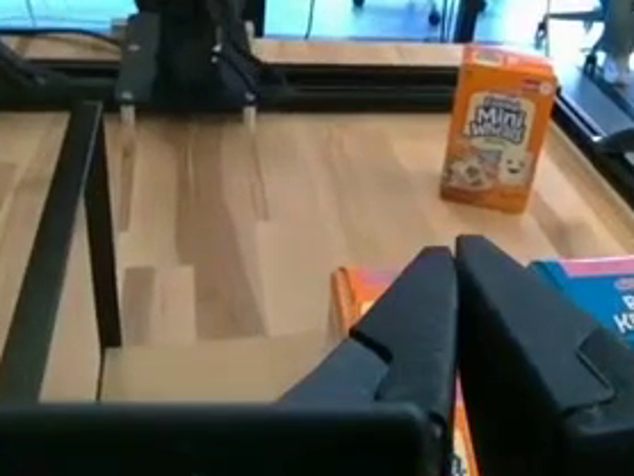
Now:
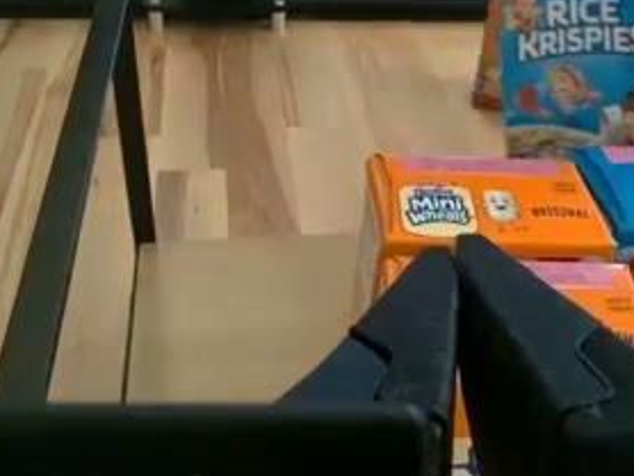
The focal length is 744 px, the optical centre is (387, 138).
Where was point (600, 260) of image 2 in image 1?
hidden
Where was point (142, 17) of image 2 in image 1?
[114, 111]
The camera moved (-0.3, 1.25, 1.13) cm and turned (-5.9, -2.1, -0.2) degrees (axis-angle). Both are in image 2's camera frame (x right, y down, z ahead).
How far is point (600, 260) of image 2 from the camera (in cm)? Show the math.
Match in image 1: hidden, so can't triangulate
Estimated depth ≈ 22.0 cm
